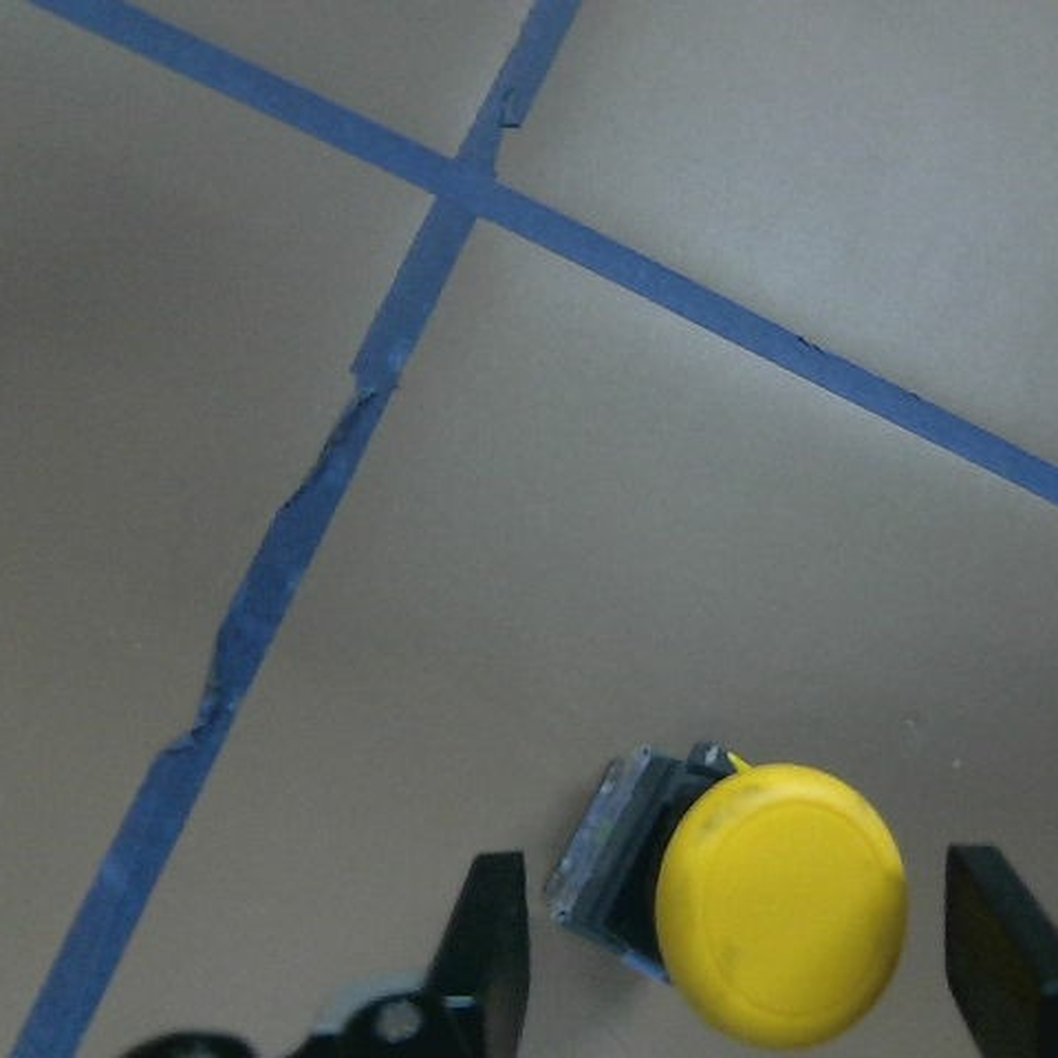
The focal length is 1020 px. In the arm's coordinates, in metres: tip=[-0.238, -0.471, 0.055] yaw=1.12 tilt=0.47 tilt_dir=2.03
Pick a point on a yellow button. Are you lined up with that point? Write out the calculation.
Yellow button: pixel (781, 882)
Where the gripper would land: (733, 901)
Gap right in the picture ≈ 0.000 m
Gap up in the picture ≈ 0.003 m
Picture right, in the arm's axes = (cos(yaw), sin(yaw)) = (cos(1.12), sin(1.12)) = (0.436, 0.900)
Picture up, in the arm's axes = (-sin(yaw), cos(yaw)) = (-0.900, 0.436)
Move = gap right × picture right + gap up × picture up = 0.000 × (0.436, 0.900) + 0.003 × (-0.900, 0.436) = (-0.003, 0.001) m
New position = tip + move = (-0.238, -0.471) + (-0.003, 0.001) = (-0.241, -0.470) m
Distance to move = √((-0.003)² + 0.001²) = 0.003 m
Lined up (within 0.02 m)? 0.003 < 0.02, so yes
